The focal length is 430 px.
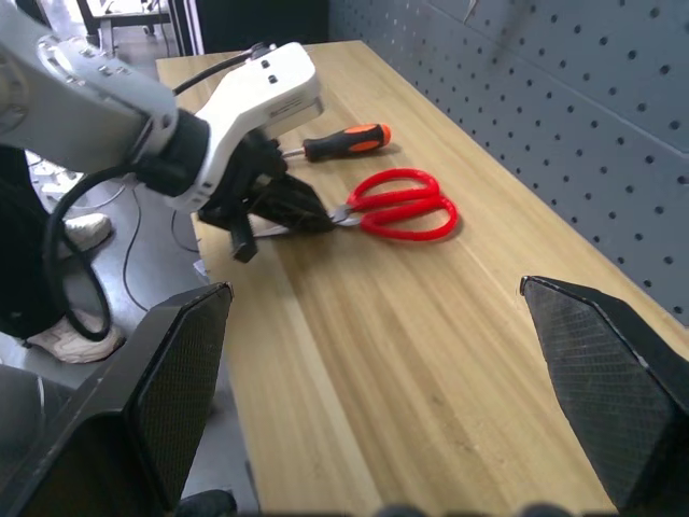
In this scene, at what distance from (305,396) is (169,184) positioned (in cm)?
14.4

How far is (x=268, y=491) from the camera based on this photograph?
206 mm

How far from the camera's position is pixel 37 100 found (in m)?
0.189

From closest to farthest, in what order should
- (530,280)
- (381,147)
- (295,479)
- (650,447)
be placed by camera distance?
(650,447)
(530,280)
(295,479)
(381,147)

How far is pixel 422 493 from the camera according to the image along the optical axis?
207mm

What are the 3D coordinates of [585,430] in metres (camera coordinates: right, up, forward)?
(0.046, -0.032, 0.078)

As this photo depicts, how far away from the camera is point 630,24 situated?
26.0 cm

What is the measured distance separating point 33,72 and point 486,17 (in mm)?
355

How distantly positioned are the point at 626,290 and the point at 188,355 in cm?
31.8

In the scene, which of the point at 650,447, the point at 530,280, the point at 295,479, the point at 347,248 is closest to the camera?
the point at 650,447

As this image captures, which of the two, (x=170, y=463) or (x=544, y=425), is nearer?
(x=170, y=463)

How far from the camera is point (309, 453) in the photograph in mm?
218

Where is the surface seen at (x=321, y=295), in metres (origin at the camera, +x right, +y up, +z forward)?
(-0.011, -0.025, 0.290)

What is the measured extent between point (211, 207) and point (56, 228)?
0.087 meters

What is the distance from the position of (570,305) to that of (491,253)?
0.248 metres

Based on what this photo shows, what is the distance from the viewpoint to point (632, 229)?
291 mm

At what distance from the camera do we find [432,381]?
0.815 feet

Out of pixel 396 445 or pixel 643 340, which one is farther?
pixel 396 445

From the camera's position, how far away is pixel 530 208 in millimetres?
357

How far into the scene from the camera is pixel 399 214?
1.125 ft

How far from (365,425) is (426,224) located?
0.570 ft

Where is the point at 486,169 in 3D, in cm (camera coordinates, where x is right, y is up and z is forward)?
(13.9, 8.4, 39.6)
